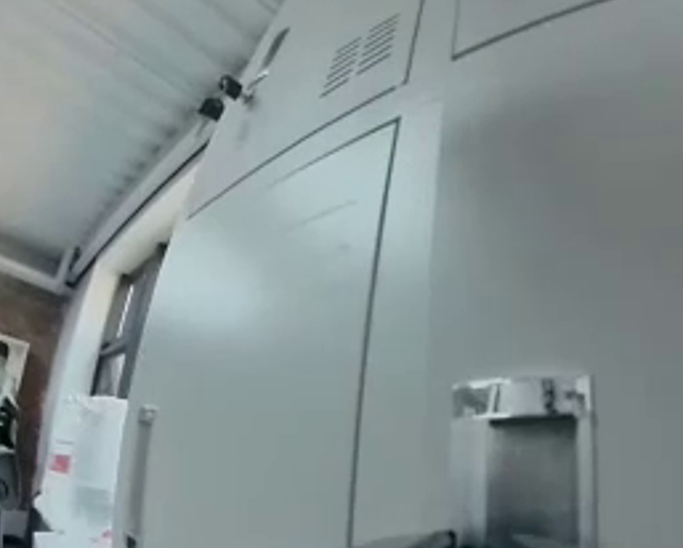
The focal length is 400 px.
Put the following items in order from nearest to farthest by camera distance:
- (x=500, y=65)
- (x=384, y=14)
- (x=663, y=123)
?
(x=663, y=123) < (x=500, y=65) < (x=384, y=14)

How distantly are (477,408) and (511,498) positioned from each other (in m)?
0.030

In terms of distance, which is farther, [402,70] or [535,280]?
[402,70]

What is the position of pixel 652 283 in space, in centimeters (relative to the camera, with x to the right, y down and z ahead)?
(8.3, 0.0, 8.7)

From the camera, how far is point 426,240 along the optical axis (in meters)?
0.156

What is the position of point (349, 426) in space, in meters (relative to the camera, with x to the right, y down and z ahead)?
(0.001, 0.057, 0.146)

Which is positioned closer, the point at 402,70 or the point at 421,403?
the point at 421,403

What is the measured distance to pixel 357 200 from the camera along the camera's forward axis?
203 mm

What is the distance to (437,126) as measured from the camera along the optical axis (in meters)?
0.184

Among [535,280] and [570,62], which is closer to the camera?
[535,280]

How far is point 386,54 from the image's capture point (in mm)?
260

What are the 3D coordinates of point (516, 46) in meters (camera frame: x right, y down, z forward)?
(0.077, -0.113, 0.171)

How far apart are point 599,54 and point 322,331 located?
0.547 ft

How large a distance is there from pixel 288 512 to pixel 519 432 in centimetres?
10.5

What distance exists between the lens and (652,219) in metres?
0.093

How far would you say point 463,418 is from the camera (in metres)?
0.118

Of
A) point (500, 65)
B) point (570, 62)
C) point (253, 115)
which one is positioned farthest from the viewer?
point (253, 115)

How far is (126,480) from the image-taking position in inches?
11.82

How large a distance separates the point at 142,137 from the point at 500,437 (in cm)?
294.9

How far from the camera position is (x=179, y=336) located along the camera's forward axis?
0.304 metres

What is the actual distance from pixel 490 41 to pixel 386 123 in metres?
0.070

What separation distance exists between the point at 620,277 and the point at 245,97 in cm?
43.3

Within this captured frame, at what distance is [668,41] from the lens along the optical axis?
113 mm
